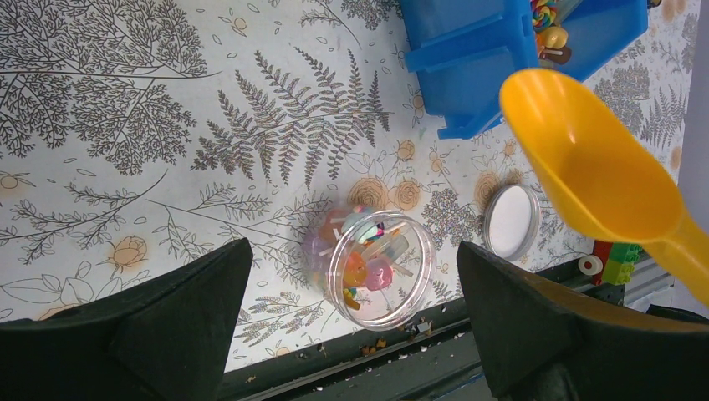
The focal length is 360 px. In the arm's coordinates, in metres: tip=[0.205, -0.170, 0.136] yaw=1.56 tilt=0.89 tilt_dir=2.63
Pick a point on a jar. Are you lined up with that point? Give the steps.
Jar: pixel (368, 246)
Spot straight below the gripper: (261, 211)
Error right in the image: about 0.066 m
Error up in the image: about -0.024 m
Image right, in the arm's axes = (cos(yaw), sin(yaw)) = (cos(1.56), sin(1.56)) = (0.011, 1.000)
Image up, in the arm's axes = (-sin(yaw), cos(yaw)) = (-1.000, 0.011)
Move = error right * image right + error up * image up = 0.066 * (0.011, 1.000) + (-0.024) * (-1.000, 0.011) = (0.025, 0.066) m
New position = tip + move = (0.205, -0.170) + (0.025, 0.066) = (0.230, -0.104) m
Distance to move = sqrt(0.025^2 + 0.066^2) = 0.071 m
Lined up (within 0.02 m)? 0.071 >= 0.02, so no
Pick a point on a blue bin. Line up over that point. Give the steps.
Blue bin: pixel (471, 35)
Spot straight below the gripper: (261, 211)
Error right in the image: about 0.116 m
Error up in the image: about 0.118 m
Image right, in the arm's axes = (cos(yaw), sin(yaw)) = (cos(1.56), sin(1.56)) = (0.011, 1.000)
Image up, in the arm's axes = (-sin(yaw), cos(yaw)) = (-1.000, 0.011)
Move = error right * image right + error up * image up = 0.116 * (0.011, 1.000) + 0.118 * (-1.000, 0.011) = (-0.117, 0.117) m
New position = tip + move = (0.205, -0.170) + (-0.117, 0.117) = (0.088, -0.053) m
Distance to move = sqrt((-0.117)^2 + 0.117^2) = 0.165 m
Already lined up (within 0.02 m)? 0.165 >= 0.02, so no
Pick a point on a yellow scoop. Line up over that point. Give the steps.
Yellow scoop: pixel (611, 190)
Spot straight below the gripper: (261, 211)
Error right in the image: about 0.168 m
Error up in the image: about 0.020 m
Image right, in the arm's axes = (cos(yaw), sin(yaw)) = (cos(1.56), sin(1.56)) = (0.011, 1.000)
Image up, in the arm's axes = (-sin(yaw), cos(yaw)) = (-1.000, 0.011)
Move = error right * image right + error up * image up = 0.168 * (0.011, 1.000) + 0.020 * (-1.000, 0.011) = (-0.018, 0.168) m
New position = tip + move = (0.205, -0.170) + (-0.018, 0.168) = (0.187, -0.002) m
Distance to move = sqrt((-0.018)^2 + 0.168^2) = 0.169 m
Already lined up (within 0.02 m)? 0.169 >= 0.02, so no
